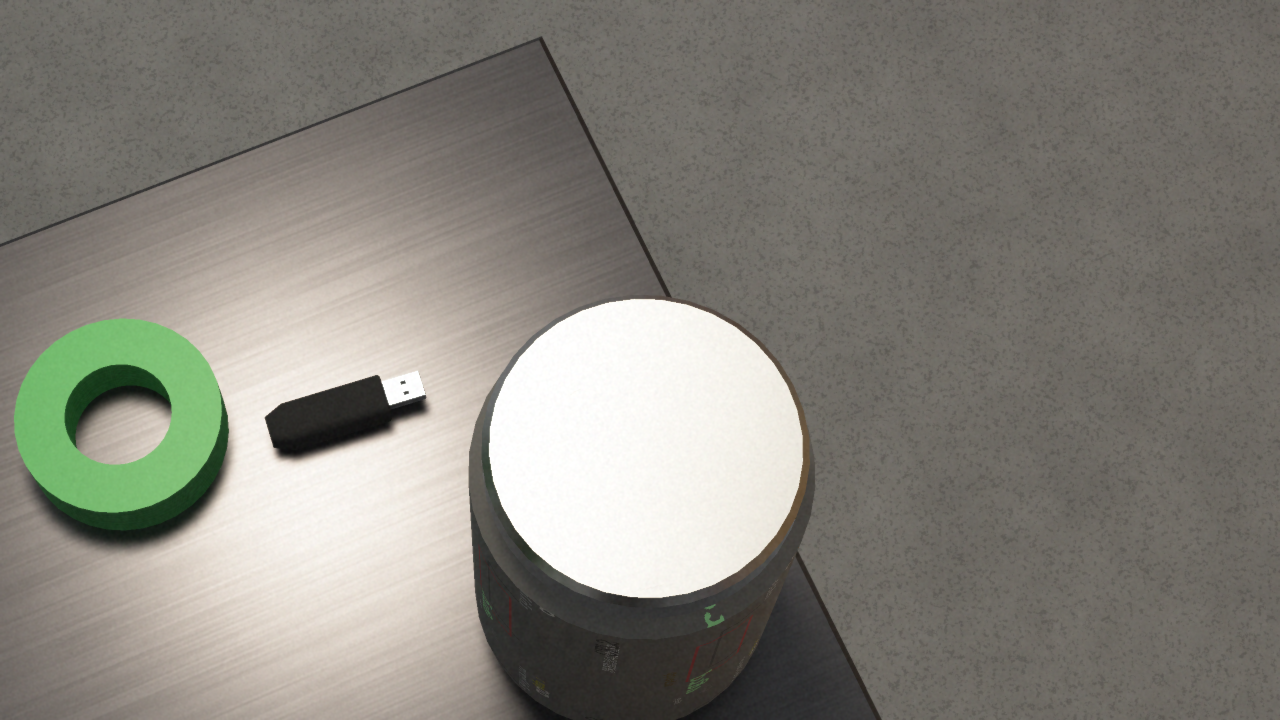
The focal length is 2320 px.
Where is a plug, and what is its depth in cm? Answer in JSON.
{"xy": [341, 410], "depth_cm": 71.1}
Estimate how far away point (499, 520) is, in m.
0.57
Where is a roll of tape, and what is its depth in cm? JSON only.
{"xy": [102, 370], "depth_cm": 70.8}
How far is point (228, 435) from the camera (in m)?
0.72
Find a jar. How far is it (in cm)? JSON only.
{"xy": [635, 507], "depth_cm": 57.3}
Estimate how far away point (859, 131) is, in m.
1.63
